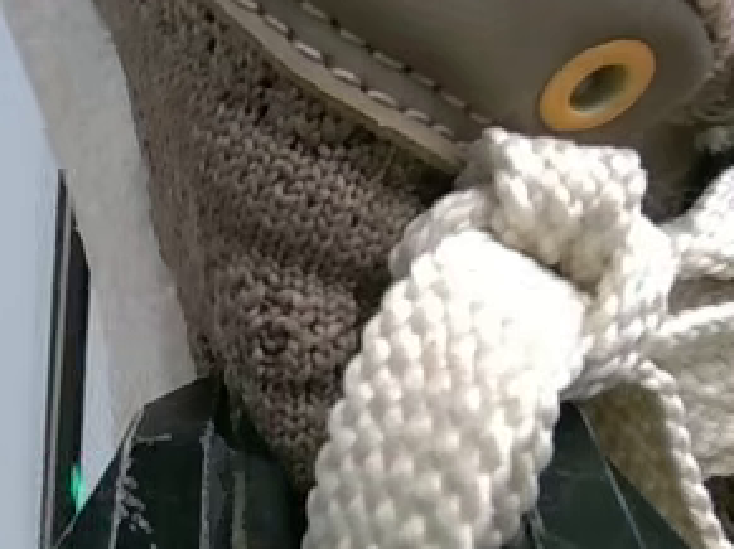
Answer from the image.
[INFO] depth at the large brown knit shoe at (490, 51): 7 cm.
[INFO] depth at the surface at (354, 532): 6 cm.
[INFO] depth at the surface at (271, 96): 8 cm.
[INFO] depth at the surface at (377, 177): 8 cm.
